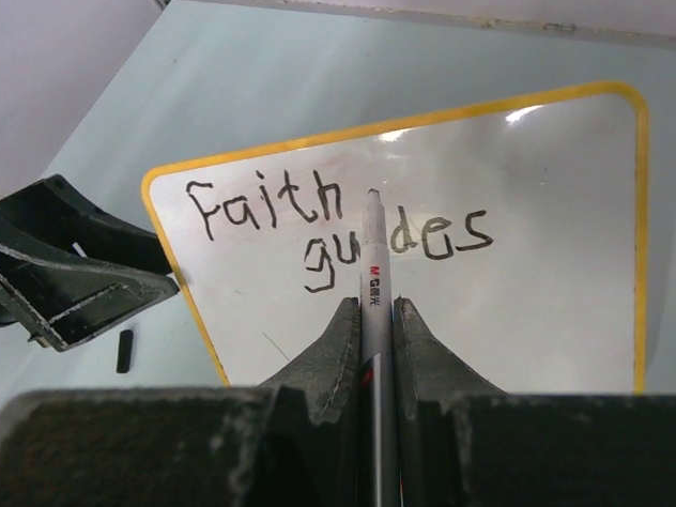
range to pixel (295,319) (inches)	12.6
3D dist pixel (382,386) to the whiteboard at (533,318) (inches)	7.7
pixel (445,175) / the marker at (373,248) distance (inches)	4.7
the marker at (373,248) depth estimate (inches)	5.7
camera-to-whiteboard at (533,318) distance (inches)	10.5
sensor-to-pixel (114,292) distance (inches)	12.4
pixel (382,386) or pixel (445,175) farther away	pixel (445,175)
